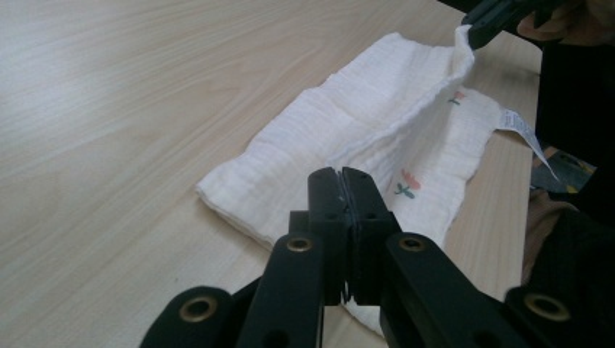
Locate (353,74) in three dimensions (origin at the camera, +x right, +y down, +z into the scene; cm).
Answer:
(4.1, -9.0, 28.4)

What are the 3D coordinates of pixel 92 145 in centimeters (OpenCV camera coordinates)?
(-12.9, -1.7, 18.8)

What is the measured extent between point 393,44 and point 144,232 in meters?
0.294

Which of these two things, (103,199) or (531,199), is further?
(531,199)

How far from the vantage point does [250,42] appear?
30.1 centimetres

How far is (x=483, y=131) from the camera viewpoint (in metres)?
0.292

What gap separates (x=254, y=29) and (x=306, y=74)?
84 mm

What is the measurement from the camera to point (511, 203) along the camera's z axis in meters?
0.238

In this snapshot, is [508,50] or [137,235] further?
[508,50]

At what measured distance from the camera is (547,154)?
4.640 ft

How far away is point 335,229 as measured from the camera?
7.9 centimetres

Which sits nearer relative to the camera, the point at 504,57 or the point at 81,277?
the point at 81,277

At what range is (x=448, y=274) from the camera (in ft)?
0.199

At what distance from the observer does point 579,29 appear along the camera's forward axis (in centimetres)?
31.4

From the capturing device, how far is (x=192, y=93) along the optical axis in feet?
0.776

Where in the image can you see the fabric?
[348, 145]

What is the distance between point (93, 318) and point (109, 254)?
0.029 m

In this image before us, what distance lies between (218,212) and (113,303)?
0.063 meters
